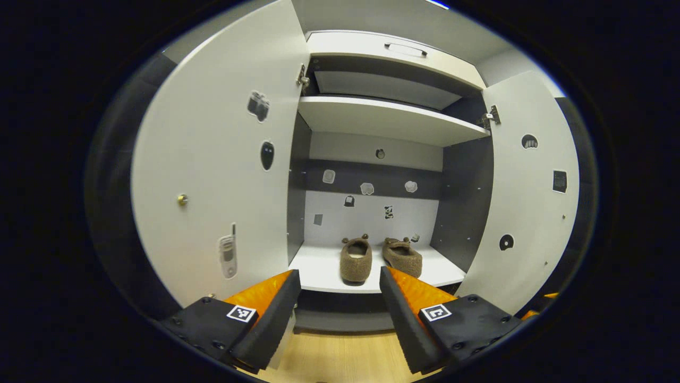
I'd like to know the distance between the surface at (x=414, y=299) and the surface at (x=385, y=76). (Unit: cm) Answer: Around 61.0 centimeters.
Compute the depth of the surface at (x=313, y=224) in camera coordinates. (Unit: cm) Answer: 60.8 centimeters from the camera.
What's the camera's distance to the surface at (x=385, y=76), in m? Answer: It's roughly 0.404 meters from the lens.
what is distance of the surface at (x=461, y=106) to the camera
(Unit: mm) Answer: Somewhere near 407 millimeters.
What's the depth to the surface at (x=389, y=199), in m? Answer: It's roughly 0.604 meters from the lens.
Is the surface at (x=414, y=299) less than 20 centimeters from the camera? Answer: Yes.
